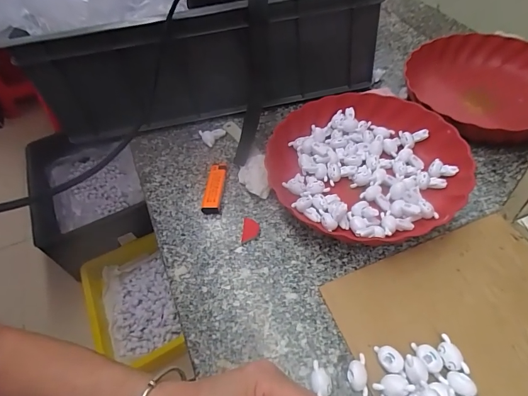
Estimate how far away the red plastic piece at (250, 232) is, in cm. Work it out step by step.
Edges: (246, 217), (246, 243)
Actual size ~ 3.2 cm
Size in the image = 243 - 217 = 26 px
Focal length ~ 360 px
Distance = focal length * actual size / size in the image = 360 * 3.2 / 26 = 44.3 cm
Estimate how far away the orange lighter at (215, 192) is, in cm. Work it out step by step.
Edges: (218, 164), (209, 214)
Actual size ~ 6.8 cm
Size in the image = sqrt((218 - 209)**2 + (214 - 164)**2) = 51 px
Distance = focal length * actual size / size in the image = 360 * 6.8 / 51 = 48.0 cm
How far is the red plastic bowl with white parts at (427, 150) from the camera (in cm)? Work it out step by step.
Edges: (266, 168), (475, 168)
Actual size ~ 27.0 cm
Size in the image = 475 - 266 = 209 px
Distance = focal length * actual size / size in the image = 360 * 27.0 / 209 = 46.5 cm
